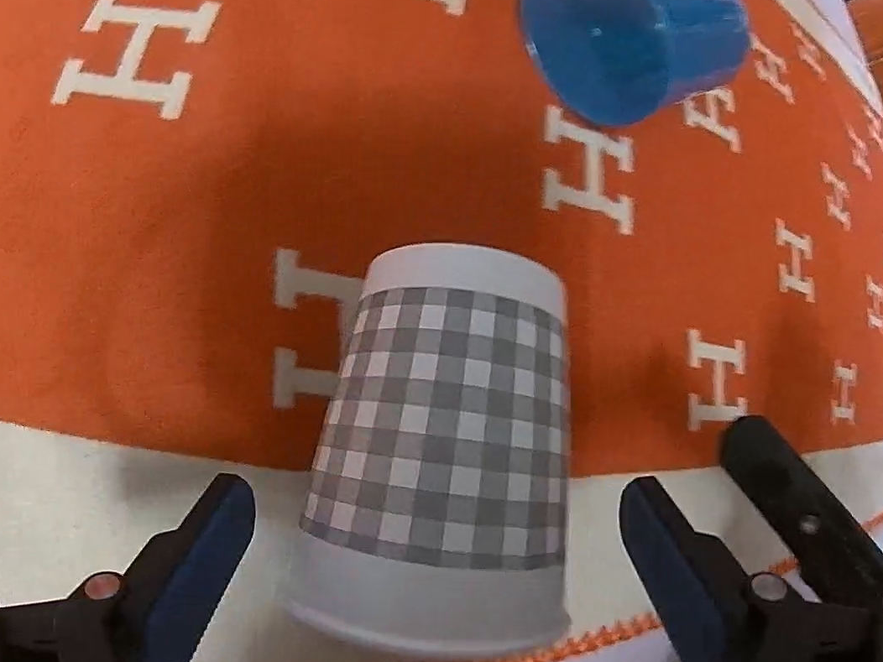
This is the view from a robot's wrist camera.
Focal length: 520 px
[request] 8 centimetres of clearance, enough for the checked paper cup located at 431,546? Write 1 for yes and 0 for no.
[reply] 1
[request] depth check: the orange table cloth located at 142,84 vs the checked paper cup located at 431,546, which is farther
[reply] The orange table cloth is further away.
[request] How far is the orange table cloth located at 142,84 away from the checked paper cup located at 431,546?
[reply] They're about 0.153 metres apart.
